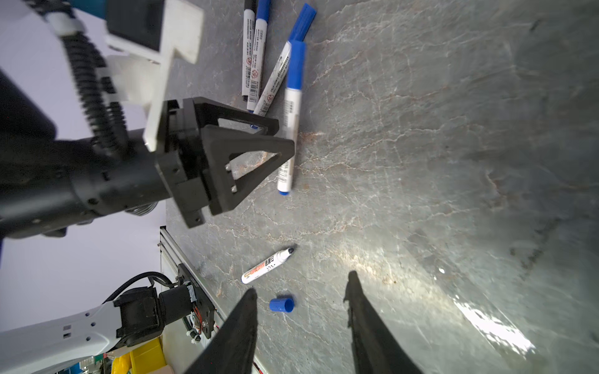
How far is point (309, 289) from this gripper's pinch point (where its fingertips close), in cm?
14.7

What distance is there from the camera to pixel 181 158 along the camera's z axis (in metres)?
0.142

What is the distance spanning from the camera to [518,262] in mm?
115

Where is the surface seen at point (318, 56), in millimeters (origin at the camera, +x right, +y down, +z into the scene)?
(14, -112, 204)

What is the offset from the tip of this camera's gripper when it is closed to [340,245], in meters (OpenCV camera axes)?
(0.036, 0.007, 0.102)

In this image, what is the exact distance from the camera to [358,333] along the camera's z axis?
7.9cm

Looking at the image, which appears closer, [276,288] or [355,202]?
[355,202]

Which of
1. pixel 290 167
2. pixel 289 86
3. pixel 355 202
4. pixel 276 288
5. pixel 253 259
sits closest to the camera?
pixel 355 202

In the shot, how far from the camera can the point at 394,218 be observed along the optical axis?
16.1cm

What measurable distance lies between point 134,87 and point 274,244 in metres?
0.200

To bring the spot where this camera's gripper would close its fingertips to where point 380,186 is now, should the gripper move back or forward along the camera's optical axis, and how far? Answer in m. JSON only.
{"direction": "forward", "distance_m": 0.073}

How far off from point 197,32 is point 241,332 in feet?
0.492

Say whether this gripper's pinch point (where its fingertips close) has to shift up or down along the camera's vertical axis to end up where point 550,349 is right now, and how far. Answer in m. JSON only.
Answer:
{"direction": "down", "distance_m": 0.032}

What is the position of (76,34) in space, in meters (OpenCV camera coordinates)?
(-0.116, -0.070, 0.107)

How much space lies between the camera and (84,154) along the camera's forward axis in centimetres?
14.4

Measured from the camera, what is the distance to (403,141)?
0.154 metres

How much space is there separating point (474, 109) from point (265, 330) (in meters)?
0.326

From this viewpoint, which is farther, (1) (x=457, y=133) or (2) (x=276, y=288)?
(2) (x=276, y=288)

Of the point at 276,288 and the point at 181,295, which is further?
the point at 181,295

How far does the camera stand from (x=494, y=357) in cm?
12.4

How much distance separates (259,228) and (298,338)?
0.431 ft

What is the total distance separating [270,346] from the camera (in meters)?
0.284

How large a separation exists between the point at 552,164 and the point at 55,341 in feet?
1.815

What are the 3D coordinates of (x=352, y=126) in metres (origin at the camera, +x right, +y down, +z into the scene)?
(0.042, -0.044, 0.182)

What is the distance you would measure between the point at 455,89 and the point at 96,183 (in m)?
0.242

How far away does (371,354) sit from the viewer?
2.59 inches

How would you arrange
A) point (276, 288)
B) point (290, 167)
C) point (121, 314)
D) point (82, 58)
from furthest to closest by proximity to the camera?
point (121, 314)
point (276, 288)
point (290, 167)
point (82, 58)
